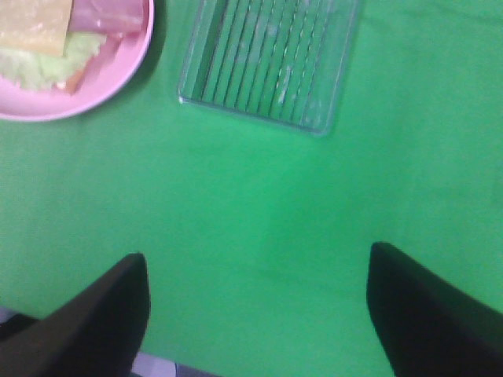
Moving straight along its axis, the tool tip reaches the level of the plate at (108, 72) after 26.8 centimetres.
To be aimed dead at the plate, I should move in my camera view up.
Looking through the wrist camera, the vertical separation between the gripper's forward line and the cheese is 7.0 centimetres up.
The cheese has a depth from the camera of 33.7 centimetres.
